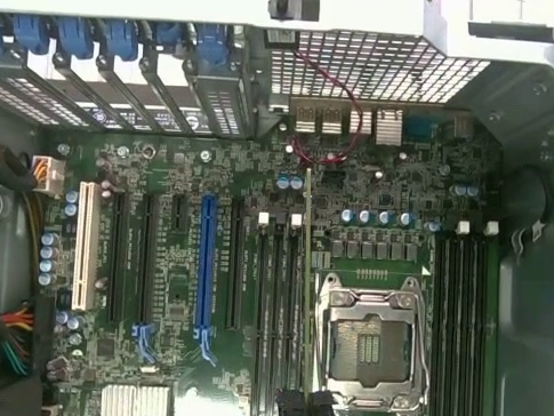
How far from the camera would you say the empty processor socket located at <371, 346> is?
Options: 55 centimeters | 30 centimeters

30 centimeters

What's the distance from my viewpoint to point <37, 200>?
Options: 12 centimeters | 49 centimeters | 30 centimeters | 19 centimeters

30 centimeters

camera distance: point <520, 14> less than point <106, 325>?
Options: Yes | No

Yes

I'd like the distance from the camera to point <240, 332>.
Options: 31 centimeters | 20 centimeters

31 centimeters

